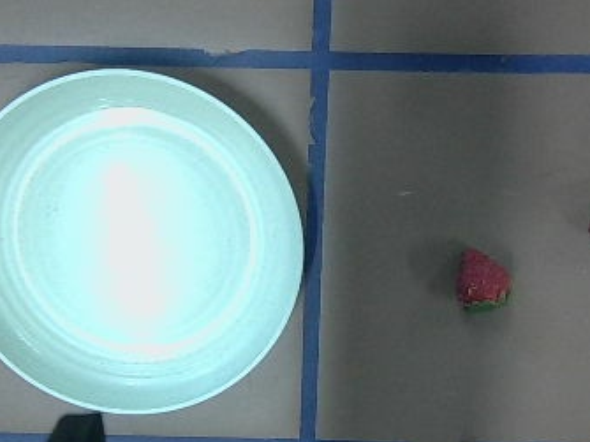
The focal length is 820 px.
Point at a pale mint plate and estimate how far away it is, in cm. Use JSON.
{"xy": [124, 224], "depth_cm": 46.8}
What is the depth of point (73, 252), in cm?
47.2
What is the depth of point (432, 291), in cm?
48.4
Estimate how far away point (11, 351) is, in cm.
47.4
